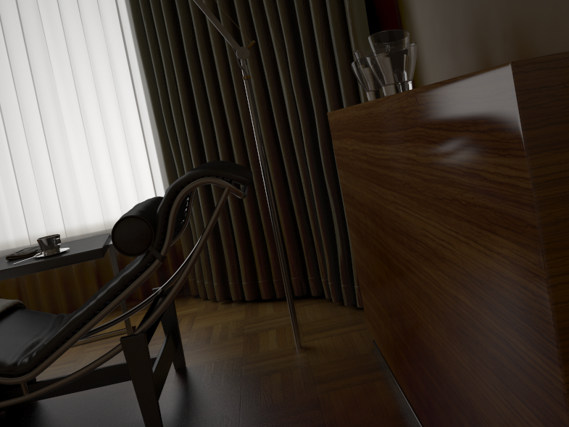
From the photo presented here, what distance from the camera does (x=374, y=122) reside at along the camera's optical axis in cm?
143

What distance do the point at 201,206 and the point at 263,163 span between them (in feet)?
3.44

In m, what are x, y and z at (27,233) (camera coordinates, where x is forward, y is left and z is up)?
(3.77, 1.47, -0.11)

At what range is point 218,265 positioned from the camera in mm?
3496

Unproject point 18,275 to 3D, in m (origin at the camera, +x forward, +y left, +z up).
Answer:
(2.72, 1.10, -0.25)

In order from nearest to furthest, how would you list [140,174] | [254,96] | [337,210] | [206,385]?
[206,385], [337,210], [254,96], [140,174]

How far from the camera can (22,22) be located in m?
3.62

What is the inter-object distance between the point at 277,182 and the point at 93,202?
48.8 inches

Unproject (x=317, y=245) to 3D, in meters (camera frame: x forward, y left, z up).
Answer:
(3.10, -0.16, -0.15)

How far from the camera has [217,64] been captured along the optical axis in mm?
3210

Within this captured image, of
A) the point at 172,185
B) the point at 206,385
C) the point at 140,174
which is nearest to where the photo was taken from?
the point at 172,185

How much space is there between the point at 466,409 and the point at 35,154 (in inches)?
126

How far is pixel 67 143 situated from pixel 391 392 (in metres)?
2.50

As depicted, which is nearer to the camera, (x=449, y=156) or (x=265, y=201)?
(x=449, y=156)

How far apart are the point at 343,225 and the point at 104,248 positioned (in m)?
1.06

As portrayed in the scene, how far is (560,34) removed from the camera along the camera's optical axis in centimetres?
138

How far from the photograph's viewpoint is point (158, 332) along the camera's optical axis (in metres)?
3.24

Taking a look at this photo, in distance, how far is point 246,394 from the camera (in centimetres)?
226

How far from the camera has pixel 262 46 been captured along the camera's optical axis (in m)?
3.03

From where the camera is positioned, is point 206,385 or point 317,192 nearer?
point 206,385

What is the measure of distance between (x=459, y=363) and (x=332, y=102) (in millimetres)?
1812

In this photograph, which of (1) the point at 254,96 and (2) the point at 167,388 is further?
(1) the point at 254,96

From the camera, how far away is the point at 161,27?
341 centimetres
